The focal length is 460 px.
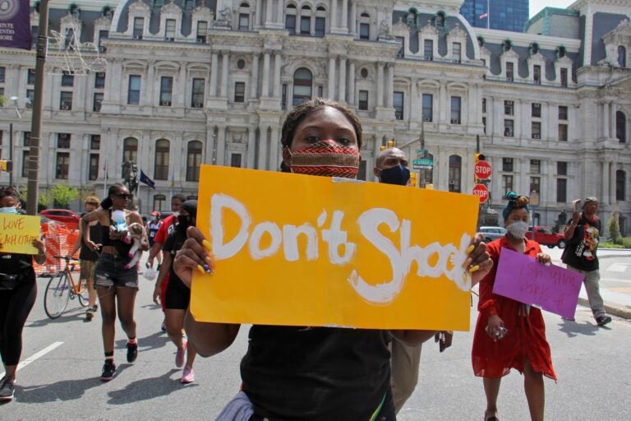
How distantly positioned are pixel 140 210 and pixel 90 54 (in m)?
17.0

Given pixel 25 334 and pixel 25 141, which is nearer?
pixel 25 334

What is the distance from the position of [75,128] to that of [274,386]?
173 ft

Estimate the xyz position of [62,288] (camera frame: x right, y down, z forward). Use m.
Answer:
(-4.66, 1.43, 8.54)

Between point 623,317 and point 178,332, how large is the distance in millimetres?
8481

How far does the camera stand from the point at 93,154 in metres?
47.4

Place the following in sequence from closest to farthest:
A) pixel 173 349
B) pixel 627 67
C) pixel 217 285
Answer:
1. pixel 217 285
2. pixel 173 349
3. pixel 627 67

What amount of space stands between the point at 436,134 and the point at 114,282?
4693cm

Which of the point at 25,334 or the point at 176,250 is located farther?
the point at 25,334

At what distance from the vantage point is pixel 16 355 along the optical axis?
4562mm

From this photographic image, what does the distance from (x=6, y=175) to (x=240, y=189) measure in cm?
5571

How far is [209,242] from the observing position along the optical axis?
1.65m

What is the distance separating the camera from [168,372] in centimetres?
553

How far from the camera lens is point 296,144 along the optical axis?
6.33 feet

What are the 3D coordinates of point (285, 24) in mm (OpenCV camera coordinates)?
(-2938, -18232, 45312)

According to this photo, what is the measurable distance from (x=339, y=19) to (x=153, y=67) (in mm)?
19040

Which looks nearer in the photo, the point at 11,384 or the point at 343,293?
the point at 343,293

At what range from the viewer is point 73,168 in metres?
47.0

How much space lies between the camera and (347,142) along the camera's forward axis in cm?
191

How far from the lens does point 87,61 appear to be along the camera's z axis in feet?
138

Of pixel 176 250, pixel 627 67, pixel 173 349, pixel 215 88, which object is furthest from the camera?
pixel 627 67

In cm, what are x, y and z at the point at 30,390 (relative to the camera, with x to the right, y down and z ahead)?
(-293, 185, 476)

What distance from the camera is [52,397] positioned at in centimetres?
457
